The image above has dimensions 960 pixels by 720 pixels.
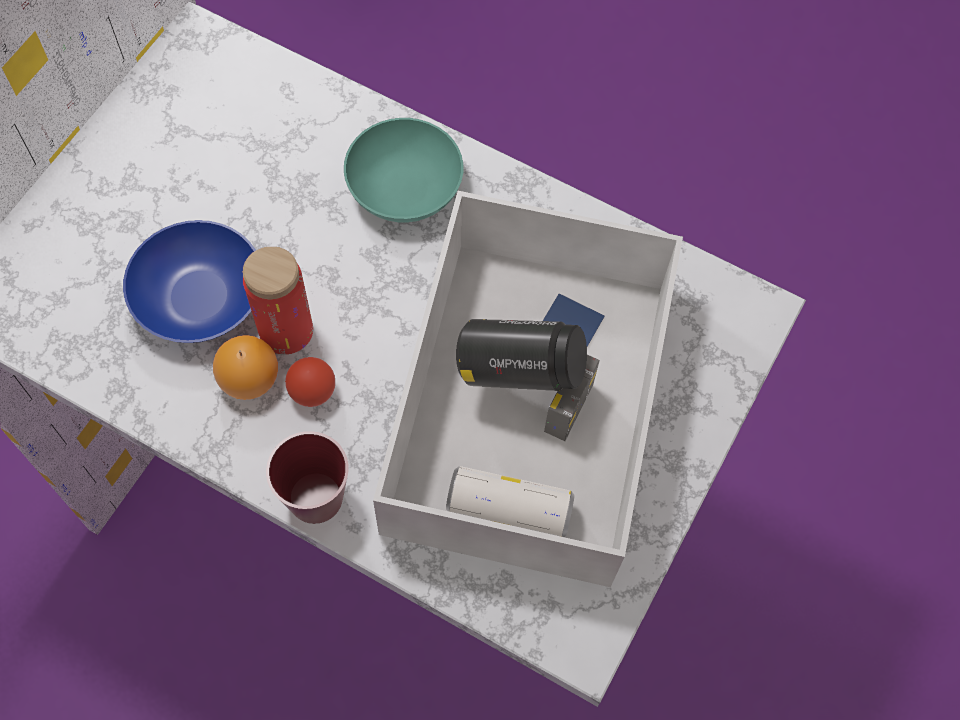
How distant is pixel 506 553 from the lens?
1344 millimetres

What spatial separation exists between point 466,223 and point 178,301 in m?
0.355

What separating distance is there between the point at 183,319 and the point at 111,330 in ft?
0.279

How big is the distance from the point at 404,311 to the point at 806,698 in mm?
1127

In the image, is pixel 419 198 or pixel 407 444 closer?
pixel 407 444

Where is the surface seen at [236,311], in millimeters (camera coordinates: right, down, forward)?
(-288, -57, 1488)

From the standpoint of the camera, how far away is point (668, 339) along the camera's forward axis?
1498mm

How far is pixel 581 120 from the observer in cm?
265.8

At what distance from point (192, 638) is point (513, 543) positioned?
1068 millimetres

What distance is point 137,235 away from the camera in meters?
1.540

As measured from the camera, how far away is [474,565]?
1.378 meters

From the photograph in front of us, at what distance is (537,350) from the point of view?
1.336 metres

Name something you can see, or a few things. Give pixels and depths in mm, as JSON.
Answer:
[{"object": "bowl", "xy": [189, 281], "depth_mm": 1511}]

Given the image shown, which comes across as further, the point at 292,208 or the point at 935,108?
the point at 935,108

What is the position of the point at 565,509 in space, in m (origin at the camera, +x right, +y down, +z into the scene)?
(0.091, 0.160, 1.348)

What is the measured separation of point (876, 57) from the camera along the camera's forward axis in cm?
274.6

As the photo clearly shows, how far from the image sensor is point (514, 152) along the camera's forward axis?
2620 millimetres

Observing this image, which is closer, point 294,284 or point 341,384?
point 294,284
